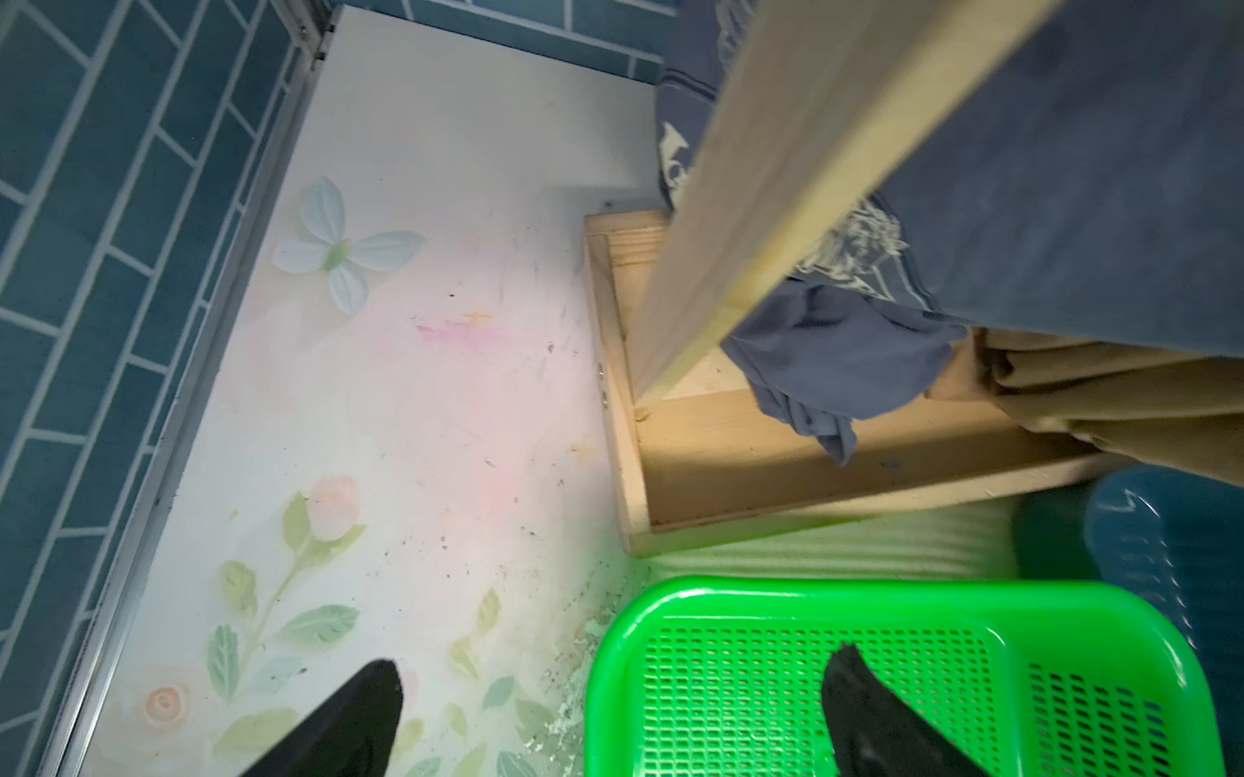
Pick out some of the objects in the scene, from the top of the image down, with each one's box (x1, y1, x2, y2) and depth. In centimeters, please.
- dark blue cloth: [655, 0, 755, 207], 20.3 cm
- wooden tray: [585, 212, 1129, 556], 35.1 cm
- dark blue cloth: [722, 278, 965, 464], 30.2 cm
- green plastic basket: [585, 578, 1224, 777], 32.4 cm

